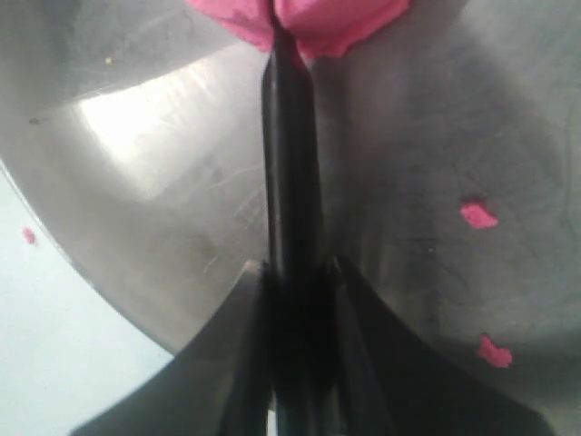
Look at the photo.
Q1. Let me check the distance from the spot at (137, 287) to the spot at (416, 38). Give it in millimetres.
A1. 103 mm.

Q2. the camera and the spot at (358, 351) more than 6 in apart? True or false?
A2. False.

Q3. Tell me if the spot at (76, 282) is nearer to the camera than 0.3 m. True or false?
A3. True.

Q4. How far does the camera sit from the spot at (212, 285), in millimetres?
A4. 132 mm.

